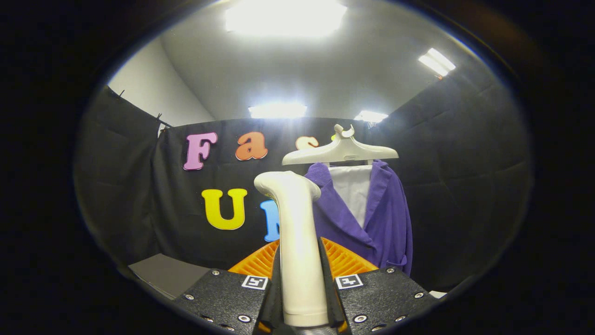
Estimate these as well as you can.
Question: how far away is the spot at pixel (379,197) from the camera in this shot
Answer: 386 millimetres

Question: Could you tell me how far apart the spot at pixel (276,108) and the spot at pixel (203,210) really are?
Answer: 2842 millimetres

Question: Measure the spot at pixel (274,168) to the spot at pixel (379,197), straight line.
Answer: 755 millimetres

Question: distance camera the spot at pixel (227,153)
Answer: 977 millimetres

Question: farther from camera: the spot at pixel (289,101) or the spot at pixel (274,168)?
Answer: the spot at pixel (289,101)

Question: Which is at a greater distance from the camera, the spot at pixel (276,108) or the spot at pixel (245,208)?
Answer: the spot at pixel (276,108)

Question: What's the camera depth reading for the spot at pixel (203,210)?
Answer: 823 millimetres

